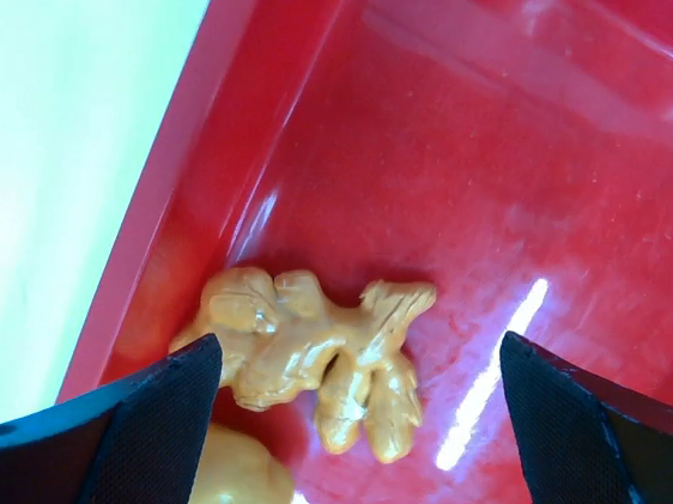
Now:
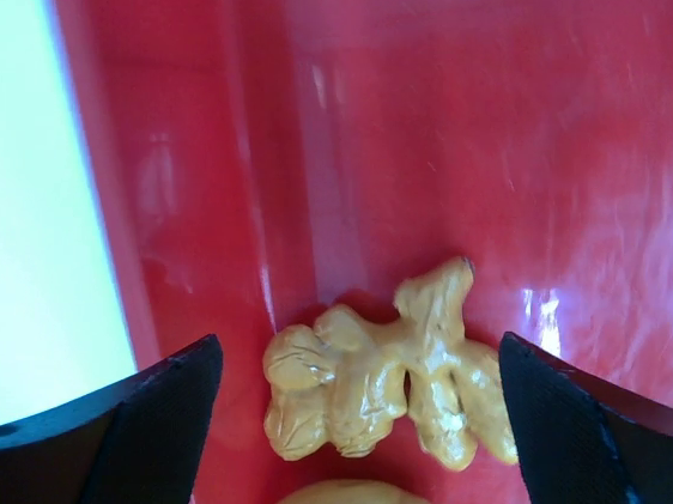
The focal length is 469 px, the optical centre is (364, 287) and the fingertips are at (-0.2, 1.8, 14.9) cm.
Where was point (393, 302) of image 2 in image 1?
[361, 292]
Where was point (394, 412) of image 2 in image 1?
[309, 384]
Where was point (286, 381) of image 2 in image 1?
[223, 315]
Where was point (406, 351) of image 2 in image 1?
[354, 338]
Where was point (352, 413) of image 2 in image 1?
[275, 370]
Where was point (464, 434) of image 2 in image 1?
[356, 425]
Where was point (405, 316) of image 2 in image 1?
[366, 308]
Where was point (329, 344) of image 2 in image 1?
[286, 301]
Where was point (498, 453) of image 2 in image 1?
[380, 450]
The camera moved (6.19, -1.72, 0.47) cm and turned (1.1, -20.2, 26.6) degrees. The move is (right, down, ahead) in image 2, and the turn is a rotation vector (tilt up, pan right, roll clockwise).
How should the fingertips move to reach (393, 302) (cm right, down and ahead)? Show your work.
Match in image 1: (361, 292)
Lens distortion: small
Corrected for the turn = (361, 292) rotated by (-1.1, 20.2, -26.6) degrees = (532, 263)
Disparity in x = 532 - 393 = 139 px
Pixels from centre = 532 - 364 = 168 px
Depth = (focal length × move right - pixels from centre × move ahead) / disparity = (469 × 6.19 - 168 × 0.47) / 139 = (2903.11 - 78.96) / 139 = 2824.15 / 139 = 20.3 cm
Right of the camera = (x - centre x) × depth / focal length = (393 - 364) × 20.3 / 469 = 1.3 cm
Down from the camera = (y - centre y) × depth / focal length = (302 - 287) × 20.3 / 469 = 0.6 cm
Offset = (right, down, depth) - fingertips = (1.3, 0.6, 20.3) - (-0.2, 1.8, 14.9) = (1.5, -1.2, 5.4) cm
Between the fingers? no
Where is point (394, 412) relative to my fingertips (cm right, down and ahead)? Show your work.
Match in image 1: (309, 384)
Lens distortion: small
Corrected for the turn = (309, 384) rotated by (-1.1, 20.2, -26.6) degrees = (525, 373)
Disparity in x = 525 - 394 = 131 px
Pixels from centre = 525 - 364 = 161 px
Depth = (focal length × move right - pixels from centre × move ahead) / disparity = (469 × 6.19 - 161 × 0.47) / 131 = (2903.11 - 75.67) / 131 = 2827.44 / 131 = 21.6 cm
Right of the camera = (x - centre x) × depth / focal length = (394 - 364) × 21.6 / 469 = 1.4 cm
Down from the camera = (y - centre y) × depth / focal length = (412 - 287) × 21.6 / 469 = 5.8 cm
Offset = (right, down, depth) - fingertips = (1.4, 5.8, 21.6) - (-0.2, 1.8, 14.9) = (1.6, 4.0, 6.7) cm
Between the fingers? no
